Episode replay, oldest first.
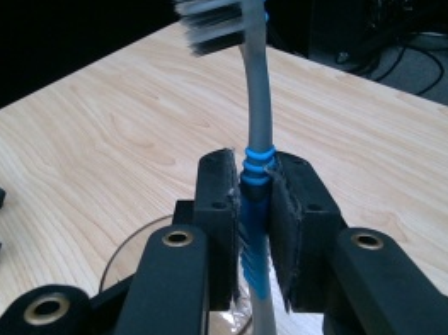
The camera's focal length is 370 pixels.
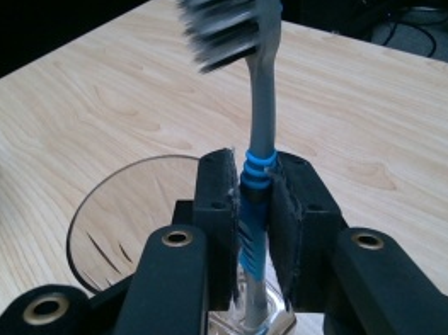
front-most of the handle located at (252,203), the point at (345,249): the point at (345,249)
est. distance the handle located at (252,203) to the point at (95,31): 22.0in
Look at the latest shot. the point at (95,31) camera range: 22.5in
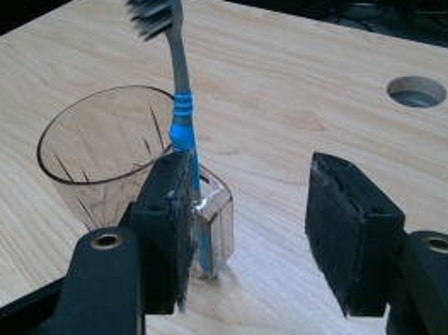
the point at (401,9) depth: 61.8in
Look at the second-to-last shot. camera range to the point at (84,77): 18.6in
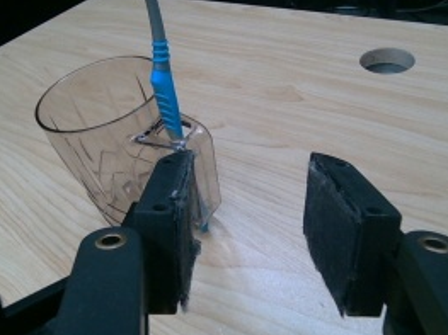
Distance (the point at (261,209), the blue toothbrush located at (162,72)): 4.8in
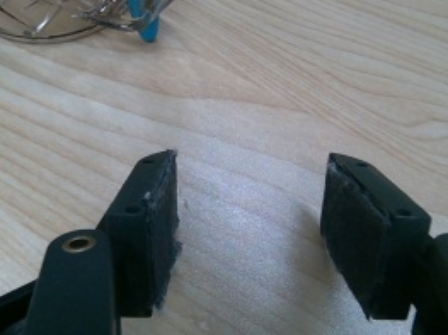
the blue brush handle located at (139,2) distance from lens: 5.0in
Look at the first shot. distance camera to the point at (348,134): 14.6in
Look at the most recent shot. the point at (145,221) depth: 2.8in
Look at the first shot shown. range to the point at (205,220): 3.1in
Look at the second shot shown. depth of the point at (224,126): 14.0in
